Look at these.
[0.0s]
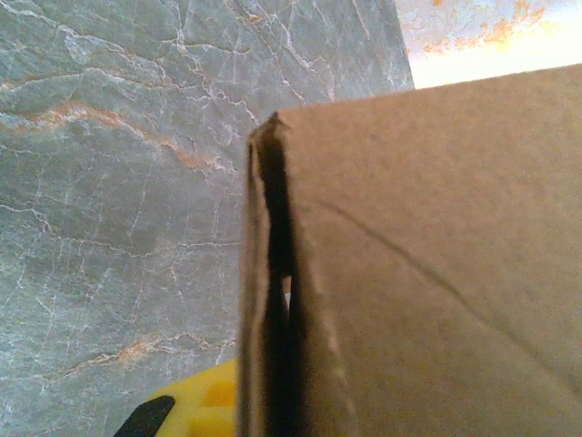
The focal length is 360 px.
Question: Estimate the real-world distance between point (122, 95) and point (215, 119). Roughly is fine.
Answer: 50 mm

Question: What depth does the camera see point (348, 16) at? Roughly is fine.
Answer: 268 mm

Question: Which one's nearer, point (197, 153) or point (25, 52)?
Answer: point (25, 52)

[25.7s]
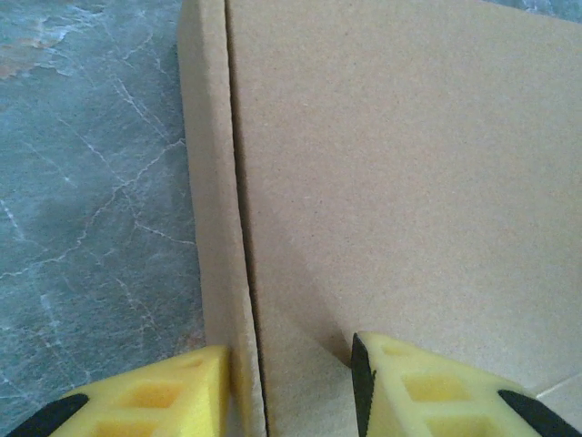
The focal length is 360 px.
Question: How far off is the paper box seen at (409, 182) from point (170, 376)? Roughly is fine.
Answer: 82 mm

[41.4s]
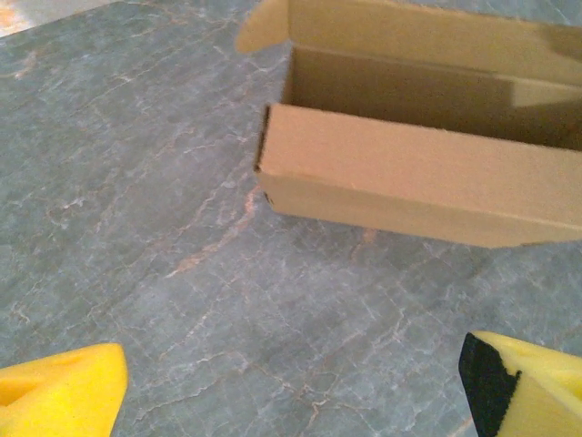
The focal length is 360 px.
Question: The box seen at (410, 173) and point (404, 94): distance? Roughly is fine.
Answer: 98 mm

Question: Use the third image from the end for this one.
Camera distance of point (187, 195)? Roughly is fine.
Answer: 185 mm

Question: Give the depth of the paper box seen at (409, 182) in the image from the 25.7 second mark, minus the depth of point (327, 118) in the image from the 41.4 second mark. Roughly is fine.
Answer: -91 mm

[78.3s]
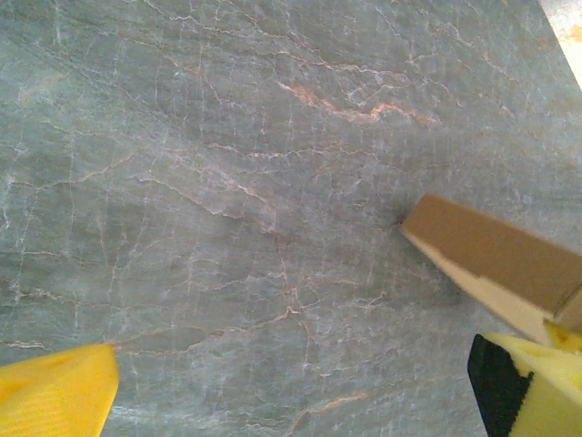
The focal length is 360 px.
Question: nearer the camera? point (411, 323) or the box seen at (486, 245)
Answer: the box seen at (486, 245)

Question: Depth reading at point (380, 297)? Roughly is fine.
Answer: 335 mm

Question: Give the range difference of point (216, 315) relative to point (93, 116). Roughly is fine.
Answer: 53 mm

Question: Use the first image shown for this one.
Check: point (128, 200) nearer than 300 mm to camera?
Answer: yes

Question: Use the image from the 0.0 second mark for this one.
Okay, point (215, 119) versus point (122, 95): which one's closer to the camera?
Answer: point (122, 95)

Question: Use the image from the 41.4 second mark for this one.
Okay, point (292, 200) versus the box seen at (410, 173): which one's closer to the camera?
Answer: the box seen at (410, 173)

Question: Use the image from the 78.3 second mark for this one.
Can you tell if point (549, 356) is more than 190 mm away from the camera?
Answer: no

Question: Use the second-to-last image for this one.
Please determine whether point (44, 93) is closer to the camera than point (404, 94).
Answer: no

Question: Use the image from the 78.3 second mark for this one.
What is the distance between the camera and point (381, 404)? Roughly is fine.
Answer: 353 mm

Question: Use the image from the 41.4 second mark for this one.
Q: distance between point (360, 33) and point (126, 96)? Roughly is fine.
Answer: 257 mm

